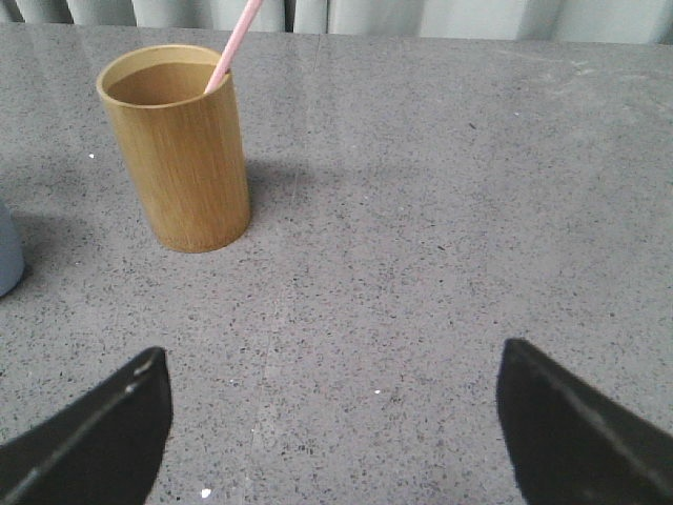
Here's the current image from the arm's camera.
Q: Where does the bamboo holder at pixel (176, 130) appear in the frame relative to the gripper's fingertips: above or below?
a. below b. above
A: b.
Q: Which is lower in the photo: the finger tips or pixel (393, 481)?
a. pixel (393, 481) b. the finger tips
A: a.
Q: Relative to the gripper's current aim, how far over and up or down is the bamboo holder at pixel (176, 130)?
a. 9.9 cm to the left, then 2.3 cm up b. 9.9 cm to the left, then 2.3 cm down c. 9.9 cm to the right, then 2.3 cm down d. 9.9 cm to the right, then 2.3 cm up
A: a.
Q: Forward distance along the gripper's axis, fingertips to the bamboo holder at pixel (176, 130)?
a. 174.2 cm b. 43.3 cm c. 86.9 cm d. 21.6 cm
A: d.
